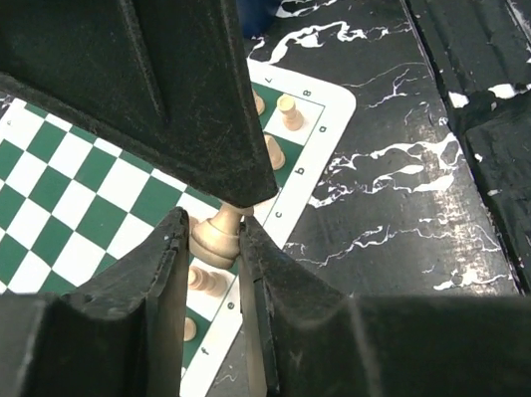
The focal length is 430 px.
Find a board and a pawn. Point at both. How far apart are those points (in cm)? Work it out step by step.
Board: pixel (59, 201), depth ≈ 39.3 cm
Pawn: pixel (291, 114), depth ≈ 32.6 cm
Gap in the image plane ≈ 21.3 cm
Depth gap = 39.3 - 32.6 = 6.7 cm
Straight-line distance = √(gap in the image plane² + depth gap²) = √(21.3² + 6.7²) = 22.3 cm
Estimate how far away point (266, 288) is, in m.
0.081
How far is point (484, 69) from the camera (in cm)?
31.1
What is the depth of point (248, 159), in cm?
11.5
